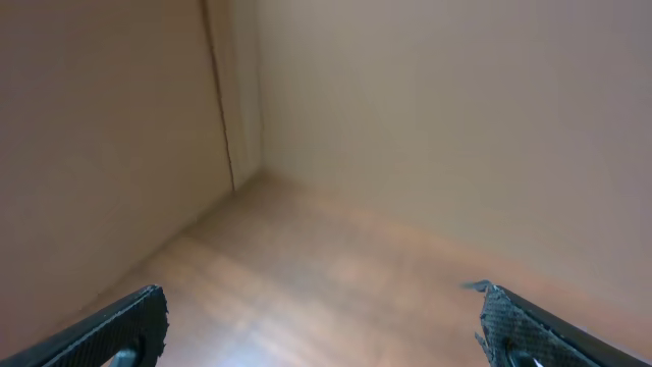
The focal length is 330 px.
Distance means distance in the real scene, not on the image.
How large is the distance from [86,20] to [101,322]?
515 millimetres

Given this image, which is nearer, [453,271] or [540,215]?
[540,215]

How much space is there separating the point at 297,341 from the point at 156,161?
1.334ft

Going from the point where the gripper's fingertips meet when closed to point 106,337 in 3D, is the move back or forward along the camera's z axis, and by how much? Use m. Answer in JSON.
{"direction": "back", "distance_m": 0.025}

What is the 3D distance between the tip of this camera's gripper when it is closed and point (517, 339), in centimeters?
5.0

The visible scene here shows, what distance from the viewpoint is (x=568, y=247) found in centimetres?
57.9

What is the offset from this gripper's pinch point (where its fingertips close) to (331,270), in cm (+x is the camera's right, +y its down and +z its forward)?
(1.0, 13.6, 55.5)

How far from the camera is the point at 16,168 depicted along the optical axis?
42.6 cm

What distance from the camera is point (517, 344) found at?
0.079 m

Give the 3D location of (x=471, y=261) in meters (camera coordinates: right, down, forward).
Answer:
(0.297, 0.159, 0.680)

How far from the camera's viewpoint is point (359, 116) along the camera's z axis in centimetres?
66.3

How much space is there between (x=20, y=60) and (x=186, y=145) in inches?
11.39

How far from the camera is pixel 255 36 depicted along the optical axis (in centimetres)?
69.3

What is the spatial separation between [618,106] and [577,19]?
0.420 ft

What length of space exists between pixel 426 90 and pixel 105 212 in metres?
0.584

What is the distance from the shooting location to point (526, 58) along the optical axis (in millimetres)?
465

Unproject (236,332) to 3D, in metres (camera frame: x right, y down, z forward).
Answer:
(-0.149, 0.246, 0.545)

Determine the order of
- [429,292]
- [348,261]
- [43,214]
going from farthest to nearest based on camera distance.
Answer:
1. [348,261]
2. [429,292]
3. [43,214]

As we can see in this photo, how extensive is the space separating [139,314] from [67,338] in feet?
0.061

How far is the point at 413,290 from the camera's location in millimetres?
623

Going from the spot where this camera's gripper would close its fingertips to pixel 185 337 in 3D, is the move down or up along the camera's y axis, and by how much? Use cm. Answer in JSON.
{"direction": "down", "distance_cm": 21.7}

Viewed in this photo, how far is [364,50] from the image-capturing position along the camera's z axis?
58.5cm

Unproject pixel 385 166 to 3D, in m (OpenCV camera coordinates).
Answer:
(0.123, -0.037, 0.697)

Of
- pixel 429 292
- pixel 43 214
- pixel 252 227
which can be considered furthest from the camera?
pixel 252 227

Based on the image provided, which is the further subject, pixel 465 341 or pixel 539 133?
pixel 465 341

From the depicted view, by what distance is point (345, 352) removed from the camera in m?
0.527

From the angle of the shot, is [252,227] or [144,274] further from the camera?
[252,227]
